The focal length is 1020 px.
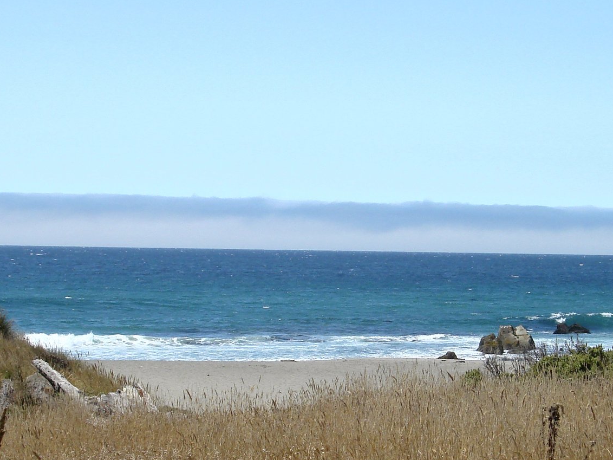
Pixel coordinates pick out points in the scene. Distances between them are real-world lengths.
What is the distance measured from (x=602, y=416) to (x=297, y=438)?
2.41 meters

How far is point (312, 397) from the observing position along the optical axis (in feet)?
33.3

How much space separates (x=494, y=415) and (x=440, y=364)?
20.0 m

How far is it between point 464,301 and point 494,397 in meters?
62.7

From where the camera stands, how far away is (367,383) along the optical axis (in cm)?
1087

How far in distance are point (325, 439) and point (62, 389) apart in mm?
8344

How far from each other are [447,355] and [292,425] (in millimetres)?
24085

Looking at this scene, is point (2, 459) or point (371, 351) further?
point (371, 351)

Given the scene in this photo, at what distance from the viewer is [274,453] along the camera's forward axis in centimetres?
778

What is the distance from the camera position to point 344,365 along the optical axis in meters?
28.7

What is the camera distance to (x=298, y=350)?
3817 cm

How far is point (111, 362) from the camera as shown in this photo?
3020 cm

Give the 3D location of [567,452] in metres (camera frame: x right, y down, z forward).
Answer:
(1.86, 1.58, 7.09)

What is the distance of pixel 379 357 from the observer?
3383 cm

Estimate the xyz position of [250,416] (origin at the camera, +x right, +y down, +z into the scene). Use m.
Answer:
(-0.50, 1.67, 9.04)

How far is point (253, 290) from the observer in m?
77.7

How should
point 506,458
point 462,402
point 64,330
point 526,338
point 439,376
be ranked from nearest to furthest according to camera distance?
point 506,458 → point 462,402 → point 439,376 → point 526,338 → point 64,330

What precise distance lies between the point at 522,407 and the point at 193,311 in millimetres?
50187

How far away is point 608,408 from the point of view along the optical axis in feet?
26.7

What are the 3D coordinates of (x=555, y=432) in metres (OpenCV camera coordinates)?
(1.76, 1.43, 7.05)

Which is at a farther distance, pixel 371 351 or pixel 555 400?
pixel 371 351

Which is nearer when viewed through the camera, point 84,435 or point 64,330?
point 84,435

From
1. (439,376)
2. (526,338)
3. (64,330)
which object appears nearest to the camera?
(439,376)
